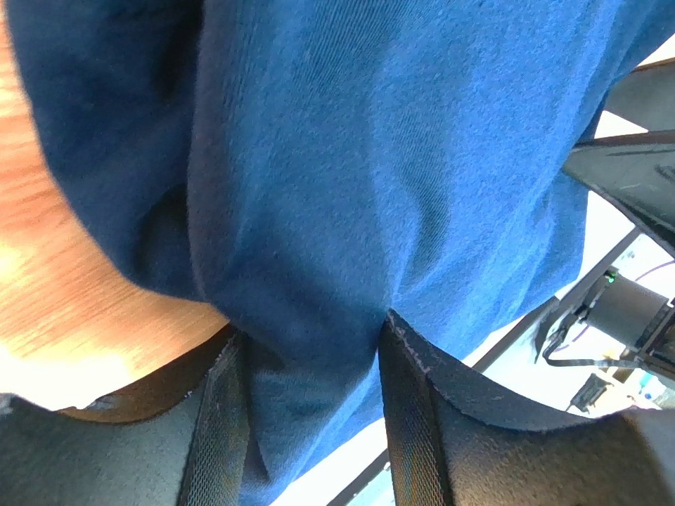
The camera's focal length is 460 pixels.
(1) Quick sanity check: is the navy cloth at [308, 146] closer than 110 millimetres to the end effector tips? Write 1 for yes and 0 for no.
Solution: 1
